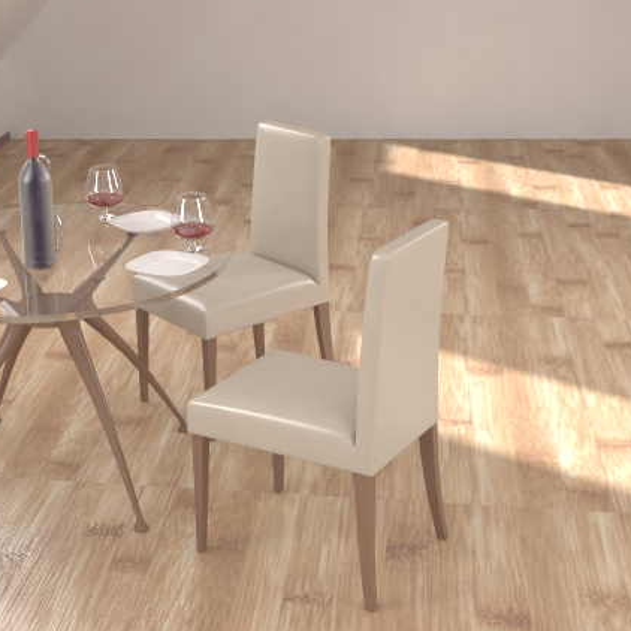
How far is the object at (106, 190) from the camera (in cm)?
462.0
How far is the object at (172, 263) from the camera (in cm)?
405.4
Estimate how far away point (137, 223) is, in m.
4.51
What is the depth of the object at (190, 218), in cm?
420.2
